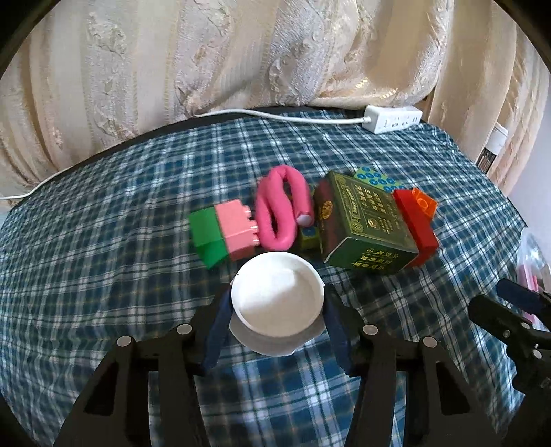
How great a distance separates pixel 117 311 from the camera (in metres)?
0.123

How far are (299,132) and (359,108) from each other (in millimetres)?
132

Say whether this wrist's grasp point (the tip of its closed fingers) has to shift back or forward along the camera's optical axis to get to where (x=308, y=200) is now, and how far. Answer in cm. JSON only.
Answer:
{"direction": "forward", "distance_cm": 3.1}

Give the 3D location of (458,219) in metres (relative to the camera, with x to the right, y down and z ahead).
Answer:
(0.220, -0.017, 0.187)

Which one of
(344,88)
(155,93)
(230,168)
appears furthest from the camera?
(344,88)

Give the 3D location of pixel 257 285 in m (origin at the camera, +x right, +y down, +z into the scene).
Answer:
(-0.010, 0.029, 0.115)

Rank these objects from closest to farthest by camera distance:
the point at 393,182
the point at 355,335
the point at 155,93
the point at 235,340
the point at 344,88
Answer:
the point at 355,335 < the point at 235,340 < the point at 393,182 < the point at 155,93 < the point at 344,88

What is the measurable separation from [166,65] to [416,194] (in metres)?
0.391

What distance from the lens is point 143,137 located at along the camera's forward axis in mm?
301

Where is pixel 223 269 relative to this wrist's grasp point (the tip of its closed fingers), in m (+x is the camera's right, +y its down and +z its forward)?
(-0.039, -0.008, 0.023)

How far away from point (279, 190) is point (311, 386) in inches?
5.70

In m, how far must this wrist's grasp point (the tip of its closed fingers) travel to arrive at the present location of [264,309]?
0.025

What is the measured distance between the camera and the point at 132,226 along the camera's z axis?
177 mm

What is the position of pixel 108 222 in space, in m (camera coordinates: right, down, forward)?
(-0.187, -0.012, 0.181)

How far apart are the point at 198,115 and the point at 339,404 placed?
435 millimetres

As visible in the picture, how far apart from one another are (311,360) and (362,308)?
5.0 cm

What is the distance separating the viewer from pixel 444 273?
14.7 centimetres

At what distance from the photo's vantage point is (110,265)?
14.9 cm

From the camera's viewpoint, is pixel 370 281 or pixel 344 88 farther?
pixel 344 88

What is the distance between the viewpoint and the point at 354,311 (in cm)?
9.0

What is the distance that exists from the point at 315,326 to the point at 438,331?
0.110 metres

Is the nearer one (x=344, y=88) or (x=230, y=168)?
(x=230, y=168)

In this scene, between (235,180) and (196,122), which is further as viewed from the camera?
(196,122)

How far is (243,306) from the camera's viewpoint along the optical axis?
10.6 cm

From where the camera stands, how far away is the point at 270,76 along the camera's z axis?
0.271 m

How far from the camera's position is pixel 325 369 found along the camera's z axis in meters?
0.110

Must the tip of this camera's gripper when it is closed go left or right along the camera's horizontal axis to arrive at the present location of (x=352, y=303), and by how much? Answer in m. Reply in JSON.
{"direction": "right", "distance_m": 0.053}
